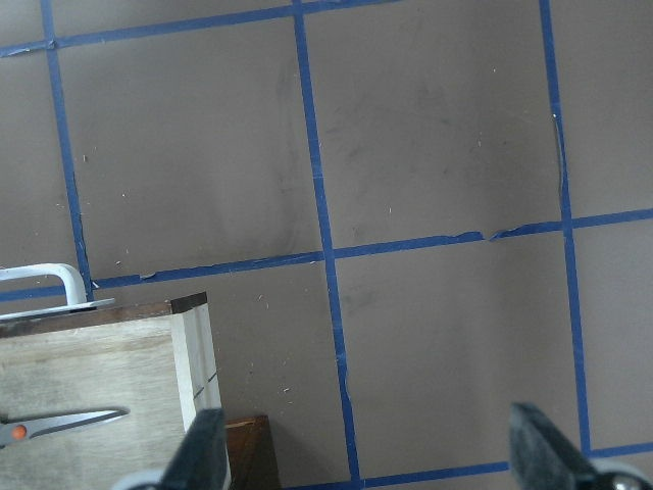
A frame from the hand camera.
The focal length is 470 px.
(1) How far would the fingers have to move in a straight line to touch the white bar handle, in millimetres? A rough figure will do.
Solution: 325
